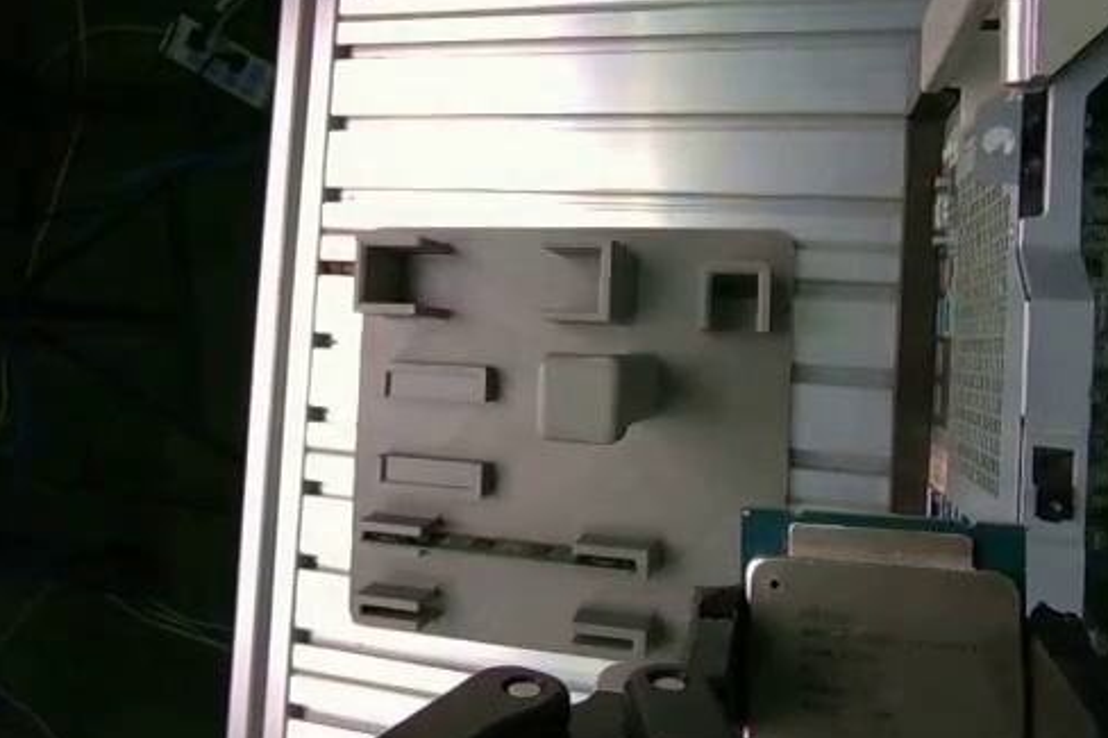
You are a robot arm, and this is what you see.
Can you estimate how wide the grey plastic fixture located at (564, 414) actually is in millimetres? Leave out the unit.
206

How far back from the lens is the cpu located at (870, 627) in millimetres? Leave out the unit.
154

